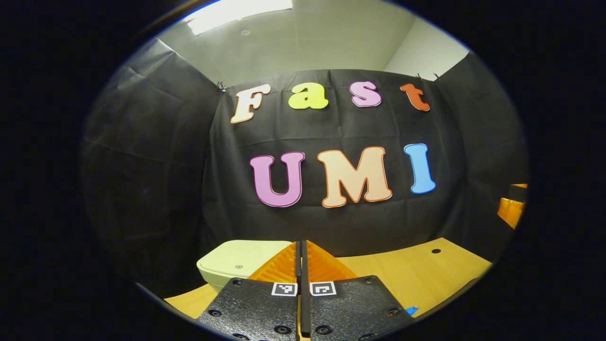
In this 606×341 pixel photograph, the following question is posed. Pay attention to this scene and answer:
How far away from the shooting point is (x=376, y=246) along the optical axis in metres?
0.615

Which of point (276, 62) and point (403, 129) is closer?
point (403, 129)

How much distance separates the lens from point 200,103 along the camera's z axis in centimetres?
67.5

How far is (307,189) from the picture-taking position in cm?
69.8

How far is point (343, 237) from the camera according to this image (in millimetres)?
653

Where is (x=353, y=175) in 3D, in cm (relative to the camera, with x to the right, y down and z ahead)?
(23.3, 1.6, 65.6)

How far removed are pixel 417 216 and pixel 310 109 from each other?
2.748 feet

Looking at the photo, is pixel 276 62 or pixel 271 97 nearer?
pixel 271 97

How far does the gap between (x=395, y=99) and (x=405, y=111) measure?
98mm

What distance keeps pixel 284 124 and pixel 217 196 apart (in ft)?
2.008

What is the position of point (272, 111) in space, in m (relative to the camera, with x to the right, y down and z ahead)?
(-0.164, -0.390, 0.768)

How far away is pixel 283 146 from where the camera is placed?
732 millimetres

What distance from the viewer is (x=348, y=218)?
0.652 meters

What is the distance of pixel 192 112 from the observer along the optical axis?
2.054ft

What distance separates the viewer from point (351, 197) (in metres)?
0.652

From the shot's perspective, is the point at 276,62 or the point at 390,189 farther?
the point at 276,62

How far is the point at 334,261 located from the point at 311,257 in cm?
2.0
